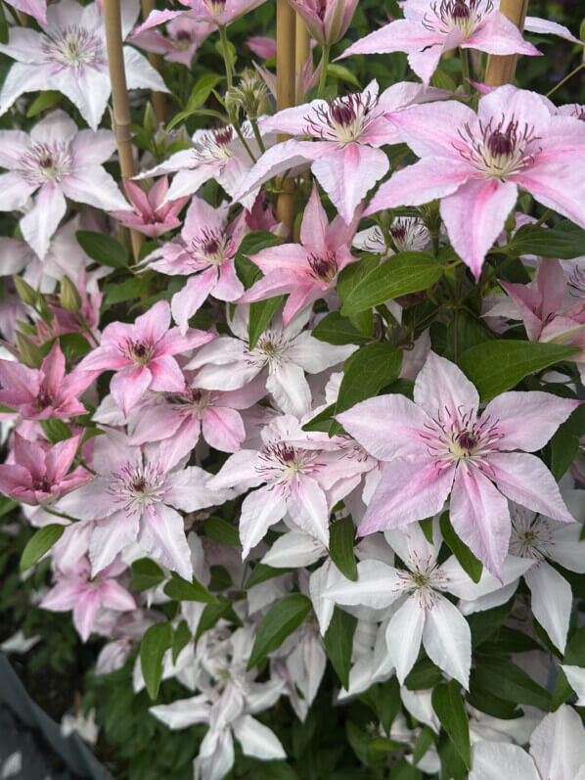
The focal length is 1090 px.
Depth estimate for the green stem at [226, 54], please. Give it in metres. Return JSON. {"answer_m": 0.601}
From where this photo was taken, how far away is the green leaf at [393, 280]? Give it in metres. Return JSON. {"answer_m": 0.515}
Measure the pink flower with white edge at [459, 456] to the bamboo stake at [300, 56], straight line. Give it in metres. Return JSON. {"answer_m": 0.268}
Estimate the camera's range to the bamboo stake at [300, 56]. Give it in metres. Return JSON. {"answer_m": 0.645}
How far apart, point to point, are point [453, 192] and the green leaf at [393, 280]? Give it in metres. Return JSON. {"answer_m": 0.059}
